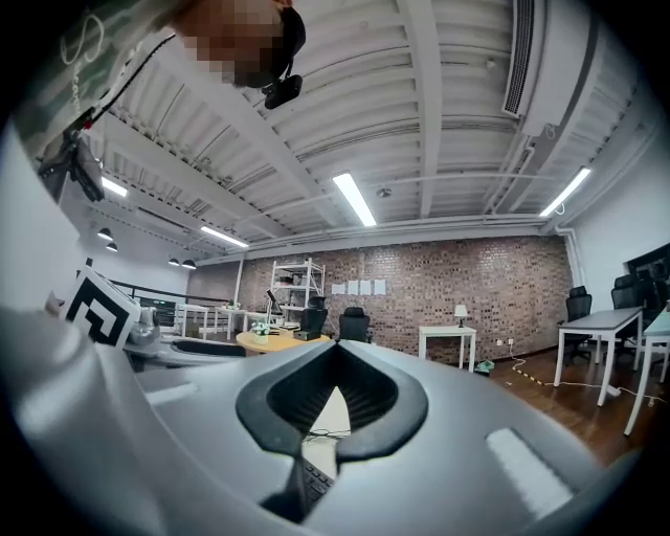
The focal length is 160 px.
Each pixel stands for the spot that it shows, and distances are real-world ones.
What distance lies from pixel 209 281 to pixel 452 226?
7.340 meters

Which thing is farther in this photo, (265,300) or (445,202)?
(265,300)

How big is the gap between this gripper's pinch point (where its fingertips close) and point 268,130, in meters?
2.152

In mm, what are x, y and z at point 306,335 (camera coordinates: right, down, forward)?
(-333, 732, 1507)

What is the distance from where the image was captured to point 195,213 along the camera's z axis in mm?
3027

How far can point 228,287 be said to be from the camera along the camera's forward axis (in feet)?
14.678

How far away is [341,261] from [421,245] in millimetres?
1701

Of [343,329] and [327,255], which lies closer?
[343,329]

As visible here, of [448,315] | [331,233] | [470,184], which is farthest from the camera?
[331,233]

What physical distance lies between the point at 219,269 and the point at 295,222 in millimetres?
3644

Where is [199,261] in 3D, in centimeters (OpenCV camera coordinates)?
(-558.9, -10.8, 510.3)

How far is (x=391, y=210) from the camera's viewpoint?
2.987 meters

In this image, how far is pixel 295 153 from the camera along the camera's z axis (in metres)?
1.782

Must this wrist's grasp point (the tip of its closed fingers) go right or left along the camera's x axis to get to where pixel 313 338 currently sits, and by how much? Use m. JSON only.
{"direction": "left", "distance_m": 0.266}

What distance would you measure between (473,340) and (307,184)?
3.307 metres

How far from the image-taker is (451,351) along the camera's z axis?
7.263ft

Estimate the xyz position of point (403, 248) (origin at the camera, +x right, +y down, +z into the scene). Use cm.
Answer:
(130.1, -30.7, 302.4)

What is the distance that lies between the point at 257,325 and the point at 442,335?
7.730ft

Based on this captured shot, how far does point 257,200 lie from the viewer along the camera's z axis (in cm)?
278.8

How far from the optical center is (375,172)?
81.52 inches

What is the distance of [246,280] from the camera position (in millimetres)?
4474

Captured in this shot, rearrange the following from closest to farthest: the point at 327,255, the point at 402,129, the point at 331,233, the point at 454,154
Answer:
the point at 402,129 → the point at 454,154 → the point at 331,233 → the point at 327,255

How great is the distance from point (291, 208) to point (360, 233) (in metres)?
1.518

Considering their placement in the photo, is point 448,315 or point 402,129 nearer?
point 402,129

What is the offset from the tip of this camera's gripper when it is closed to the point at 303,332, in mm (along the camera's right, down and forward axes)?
(-378, 685, 1487)

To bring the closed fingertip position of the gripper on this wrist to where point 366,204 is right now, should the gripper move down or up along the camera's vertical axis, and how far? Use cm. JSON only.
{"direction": "up", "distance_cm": 80.7}

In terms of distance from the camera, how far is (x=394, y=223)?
8.820 ft
